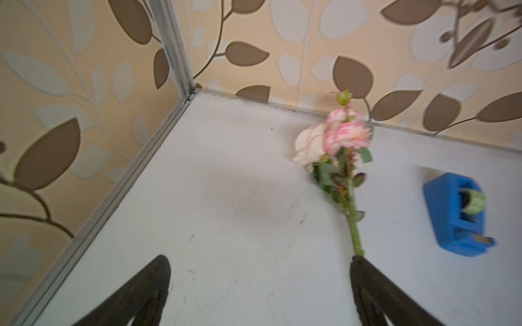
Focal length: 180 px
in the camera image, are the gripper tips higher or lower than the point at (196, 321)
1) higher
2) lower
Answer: 1
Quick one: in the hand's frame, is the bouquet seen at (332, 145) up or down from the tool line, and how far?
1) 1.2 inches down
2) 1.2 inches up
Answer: 1
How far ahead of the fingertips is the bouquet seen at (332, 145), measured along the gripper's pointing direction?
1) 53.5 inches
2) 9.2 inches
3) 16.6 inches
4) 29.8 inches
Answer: 2
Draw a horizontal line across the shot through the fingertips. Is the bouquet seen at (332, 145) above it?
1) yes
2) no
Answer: 1
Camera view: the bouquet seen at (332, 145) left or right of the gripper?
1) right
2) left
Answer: 1
